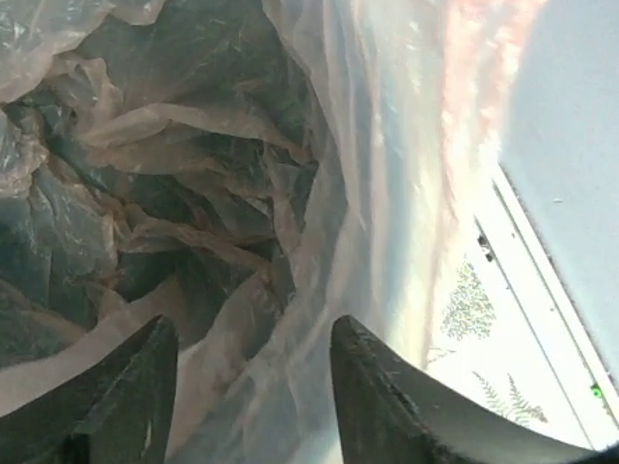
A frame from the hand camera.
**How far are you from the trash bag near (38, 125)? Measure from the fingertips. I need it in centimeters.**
roughly 19.7 cm

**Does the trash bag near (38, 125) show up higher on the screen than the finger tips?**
yes

